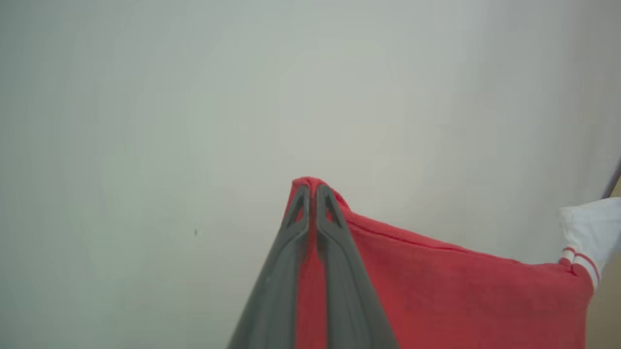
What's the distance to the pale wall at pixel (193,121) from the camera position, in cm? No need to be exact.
Around 36 centimeters.
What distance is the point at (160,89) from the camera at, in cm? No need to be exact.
Looks like 34 centimeters.
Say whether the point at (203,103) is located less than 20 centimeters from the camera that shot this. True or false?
False.
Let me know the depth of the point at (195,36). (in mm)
It's roughly 335 millimeters from the lens.
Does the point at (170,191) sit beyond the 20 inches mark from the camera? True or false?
False.
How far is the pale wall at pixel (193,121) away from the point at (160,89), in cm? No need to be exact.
Estimated: 6 centimeters.
